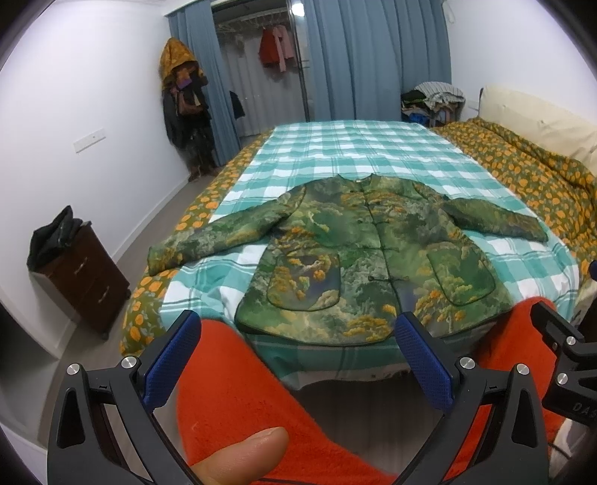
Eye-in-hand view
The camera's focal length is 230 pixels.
Input: What depth would a depth sensor at the camera report for the spot at [444, 217] (millimetres)? Format: JSON
Output: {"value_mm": 552}
Input: Find how much deeper the spot at [301, 397] is than the spot at [287, 380] in this image. Answer in millimetres. Format: JSON
Output: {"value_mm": 299}
Input: The spot at [133, 186] nearer to the lens than the jacket at pixel [358, 261]? Format: JSON
Output: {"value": false}
Input: Compute the depth of the spot at [297, 105] in camera coordinates. Answer in millimetres. Format: JSON
Output: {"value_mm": 3622}
Input: I want to know how far the spot at [118, 291] is from the camera. Answer in millimetres. Format: JSON
Output: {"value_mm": 1045}
Input: So how far away from us is the spot at [292, 433] in this picture (millimetres)? Format: JSON
Output: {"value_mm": 206}
